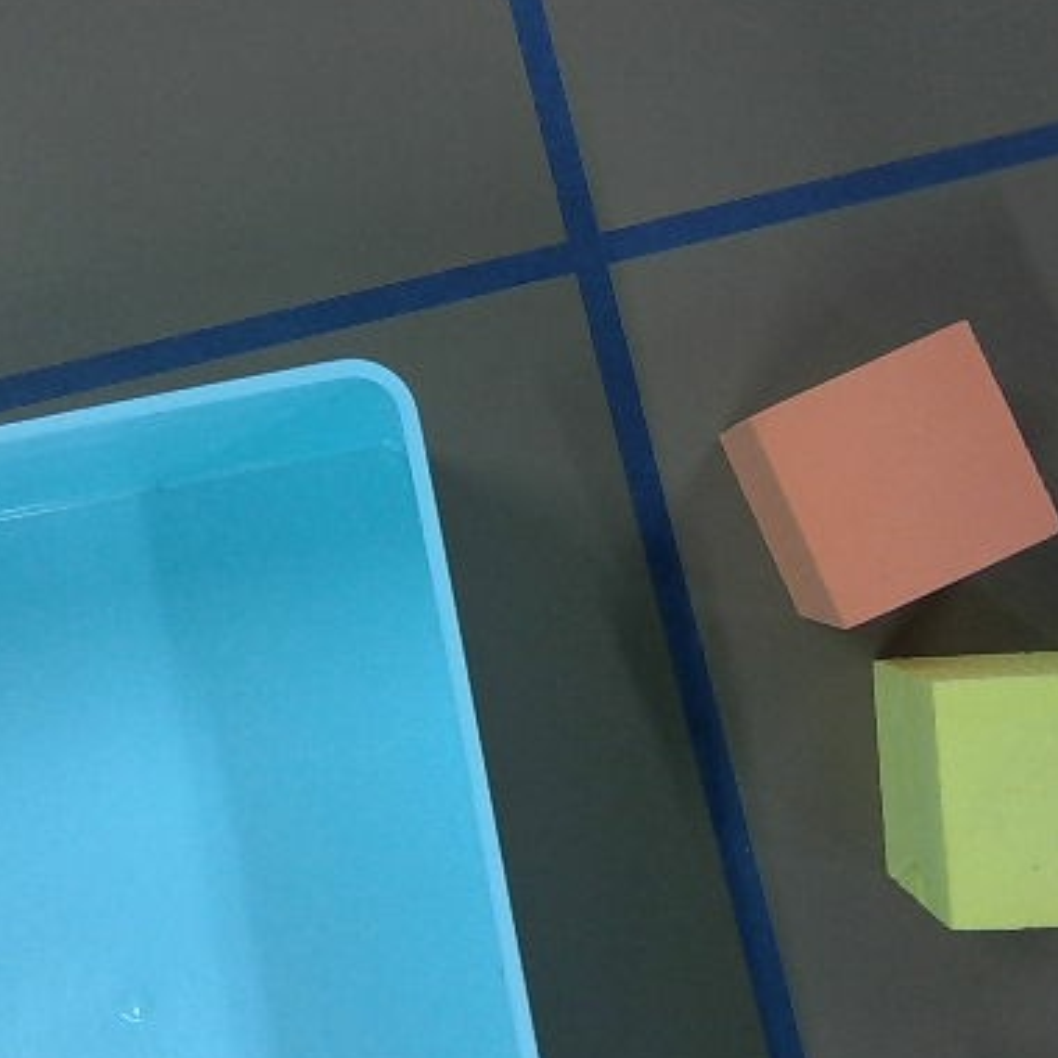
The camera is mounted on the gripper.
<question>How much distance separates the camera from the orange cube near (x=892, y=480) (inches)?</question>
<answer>13.3 in</answer>
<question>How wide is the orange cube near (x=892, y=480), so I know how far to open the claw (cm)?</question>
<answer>7.4 cm</answer>
